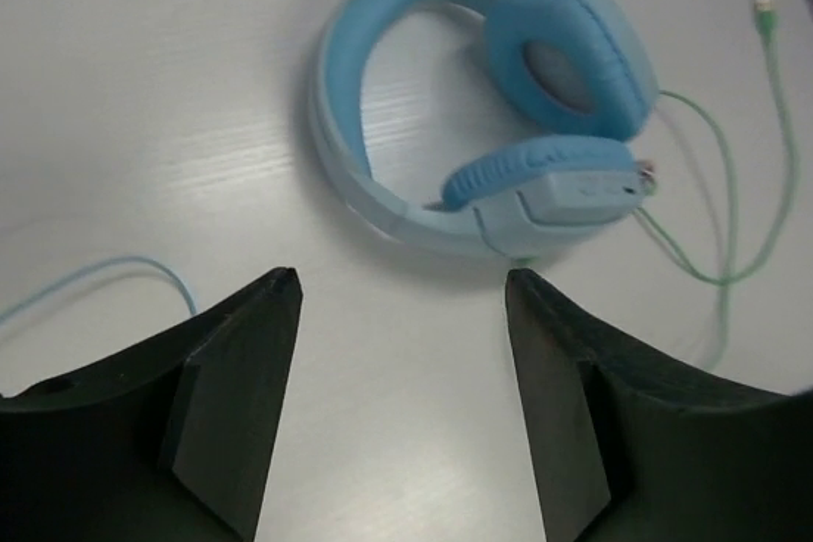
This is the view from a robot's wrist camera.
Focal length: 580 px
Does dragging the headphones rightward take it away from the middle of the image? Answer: yes
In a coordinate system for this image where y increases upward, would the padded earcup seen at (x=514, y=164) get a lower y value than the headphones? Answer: yes
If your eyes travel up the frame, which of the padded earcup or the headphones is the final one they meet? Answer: the headphones
